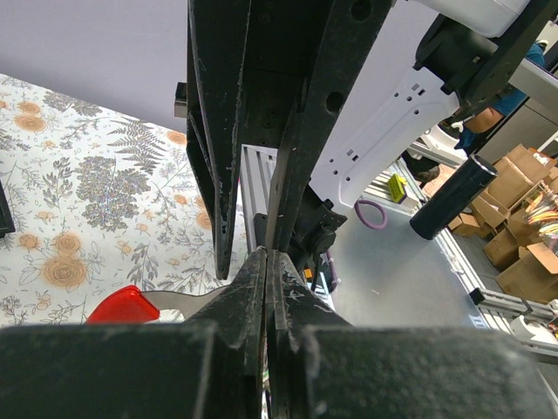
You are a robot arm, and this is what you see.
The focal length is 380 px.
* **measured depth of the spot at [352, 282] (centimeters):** 63.9
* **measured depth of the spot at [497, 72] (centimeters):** 40.0
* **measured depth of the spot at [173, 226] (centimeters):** 54.3
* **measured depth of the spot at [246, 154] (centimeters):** 77.8
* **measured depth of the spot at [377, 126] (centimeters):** 45.9
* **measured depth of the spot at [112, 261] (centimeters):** 45.5
